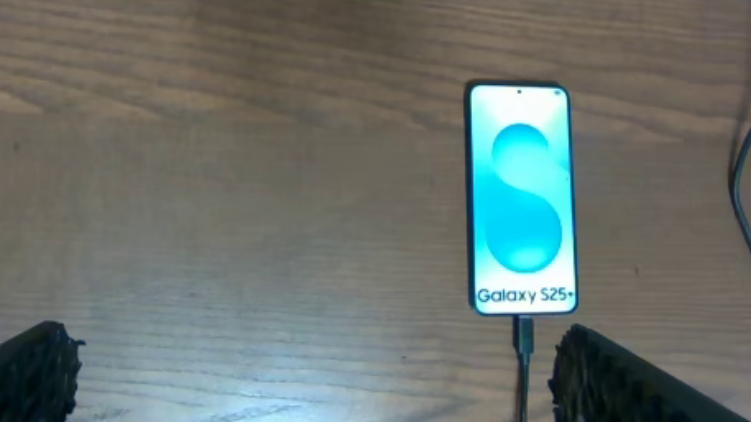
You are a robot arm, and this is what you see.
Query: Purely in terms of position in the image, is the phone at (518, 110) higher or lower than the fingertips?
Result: Higher
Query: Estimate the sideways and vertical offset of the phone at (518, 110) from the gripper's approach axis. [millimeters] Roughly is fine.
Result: Right: 138 millimetres, down: 55 millimetres
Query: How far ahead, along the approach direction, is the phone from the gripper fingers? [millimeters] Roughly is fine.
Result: 278 millimetres
